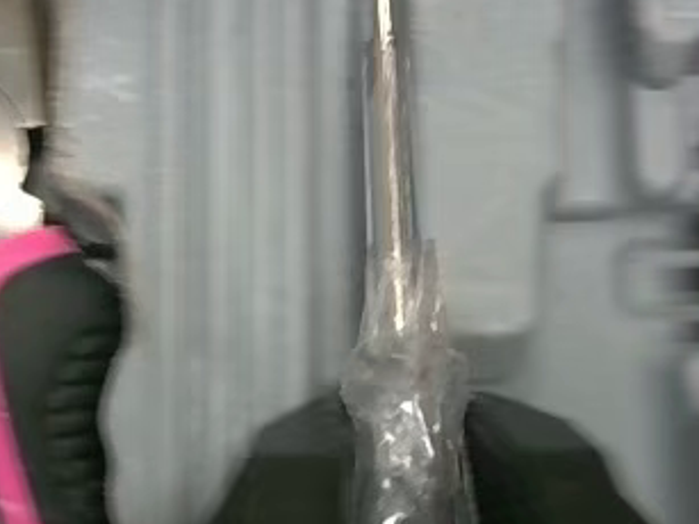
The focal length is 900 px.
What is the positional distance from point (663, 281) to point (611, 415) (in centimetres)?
2.0

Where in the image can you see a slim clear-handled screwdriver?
(388, 324)

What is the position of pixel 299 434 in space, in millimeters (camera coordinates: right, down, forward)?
(-5, 18, 91)

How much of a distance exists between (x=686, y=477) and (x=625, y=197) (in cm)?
3.8

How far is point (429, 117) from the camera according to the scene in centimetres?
11.7

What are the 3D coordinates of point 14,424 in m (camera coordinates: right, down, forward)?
(-0.039, 0.019, 0.103)

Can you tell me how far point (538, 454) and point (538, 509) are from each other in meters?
0.010

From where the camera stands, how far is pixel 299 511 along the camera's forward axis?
7.3cm

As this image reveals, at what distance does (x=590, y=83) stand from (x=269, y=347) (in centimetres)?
5.7

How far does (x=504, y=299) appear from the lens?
11.1 centimetres

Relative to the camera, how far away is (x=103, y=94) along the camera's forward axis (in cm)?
11.5

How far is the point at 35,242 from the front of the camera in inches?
4.31

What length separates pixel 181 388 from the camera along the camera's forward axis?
0.107 m

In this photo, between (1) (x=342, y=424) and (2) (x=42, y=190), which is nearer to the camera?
(1) (x=342, y=424)

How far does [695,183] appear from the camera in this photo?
12.1 cm

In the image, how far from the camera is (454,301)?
110mm

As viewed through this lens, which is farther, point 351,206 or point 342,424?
point 351,206
